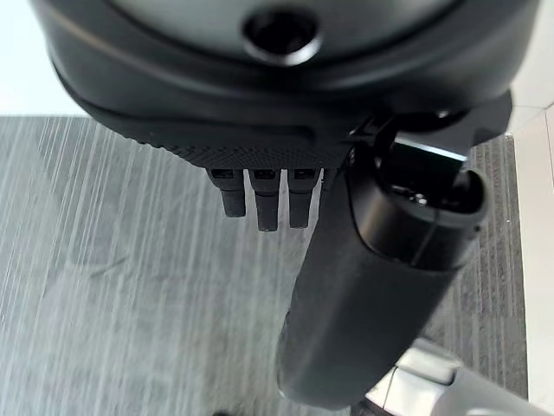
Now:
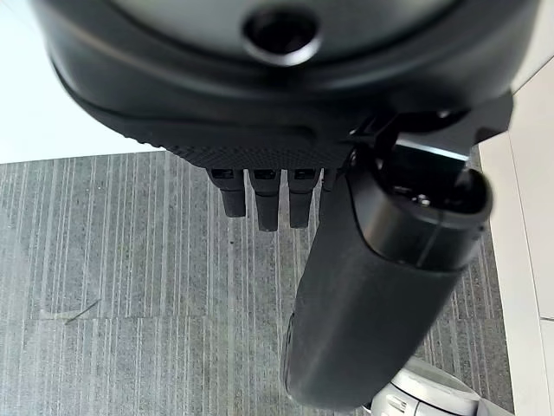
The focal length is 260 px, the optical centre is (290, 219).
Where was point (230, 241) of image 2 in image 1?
hidden
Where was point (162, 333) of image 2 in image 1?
[186, 296]
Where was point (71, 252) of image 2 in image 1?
[104, 208]
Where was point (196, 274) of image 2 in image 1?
[226, 242]
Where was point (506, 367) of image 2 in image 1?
[524, 366]
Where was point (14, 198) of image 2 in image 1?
[53, 150]
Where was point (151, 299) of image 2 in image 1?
[179, 261]
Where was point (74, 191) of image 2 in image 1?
[114, 149]
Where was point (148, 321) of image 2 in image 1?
[174, 282]
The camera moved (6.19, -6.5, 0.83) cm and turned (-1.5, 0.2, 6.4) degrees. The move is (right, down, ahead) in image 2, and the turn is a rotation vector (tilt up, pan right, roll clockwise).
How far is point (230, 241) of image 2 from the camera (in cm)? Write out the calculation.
Same point in image 1: hidden, so can't triangulate
Estimated depth: about 54.2 cm
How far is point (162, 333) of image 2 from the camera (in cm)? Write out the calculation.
Same point in image 1: (186, 296)
Lens distortion: small
Corrected for the turn = (186, 296) rotated by (1.5, -0.2, -6.4) degrees = (195, 300)
Parallax in x = 195 - 162 = 33 px
Pixels from centre = 195 - 290 = -95 px
Depth = (focal length * move right - pixels from centre * move ahead) / parallax = (260 * 6.19 - (-95) * 0.83) / 33 = (1609.4 - (-78.85)) / 33 = 1688.25 / 33 = 51.2 cm
